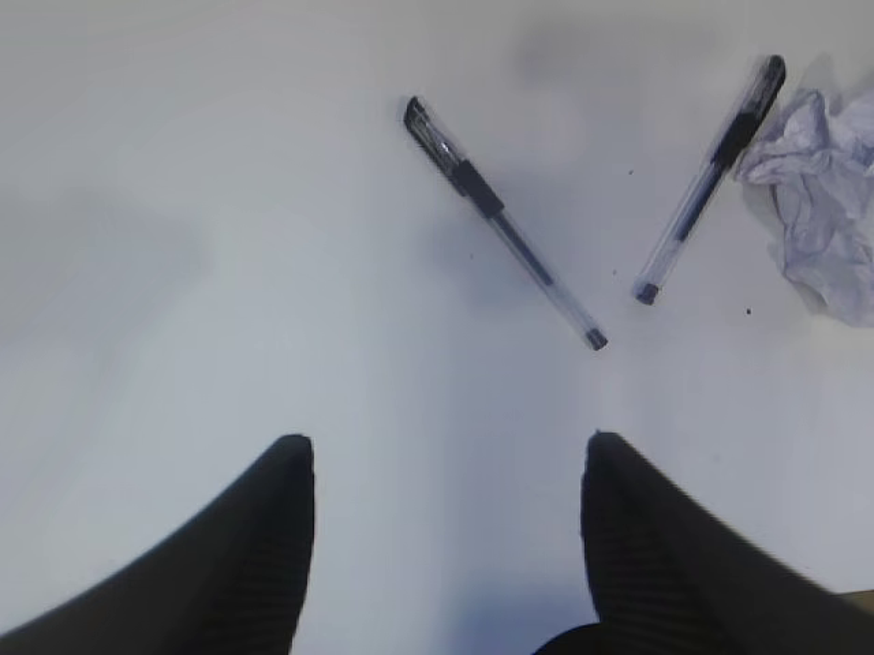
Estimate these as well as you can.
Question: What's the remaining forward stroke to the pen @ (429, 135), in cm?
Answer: That'd be 23.2 cm.

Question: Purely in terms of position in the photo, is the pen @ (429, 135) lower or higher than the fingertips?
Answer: In the photo, the pen @ (429, 135) appears higher than the fingertips.

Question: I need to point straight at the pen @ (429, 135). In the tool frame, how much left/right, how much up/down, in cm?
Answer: Shift 0.8 cm left and 3.2 cm up.

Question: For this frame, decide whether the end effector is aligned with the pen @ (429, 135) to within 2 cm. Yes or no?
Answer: No.

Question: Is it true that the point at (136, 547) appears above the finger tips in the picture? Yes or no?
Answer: No.

